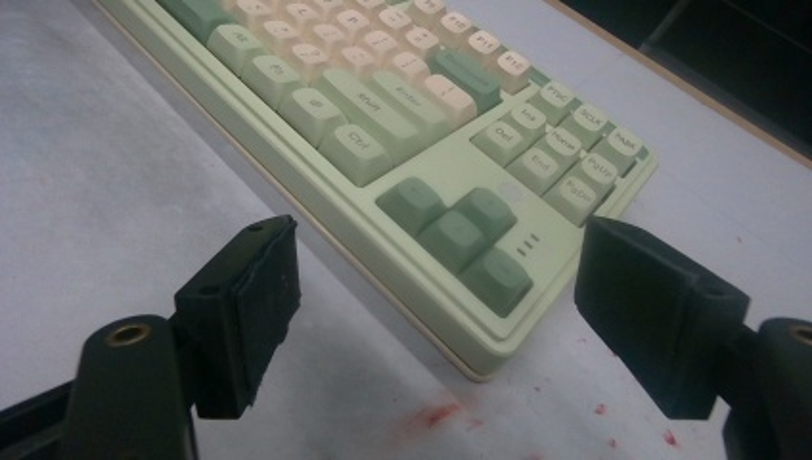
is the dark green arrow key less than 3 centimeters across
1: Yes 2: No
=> 1
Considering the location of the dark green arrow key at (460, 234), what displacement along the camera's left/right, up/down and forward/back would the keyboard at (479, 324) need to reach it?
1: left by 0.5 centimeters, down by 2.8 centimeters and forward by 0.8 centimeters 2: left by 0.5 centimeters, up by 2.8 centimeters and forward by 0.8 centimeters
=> 2
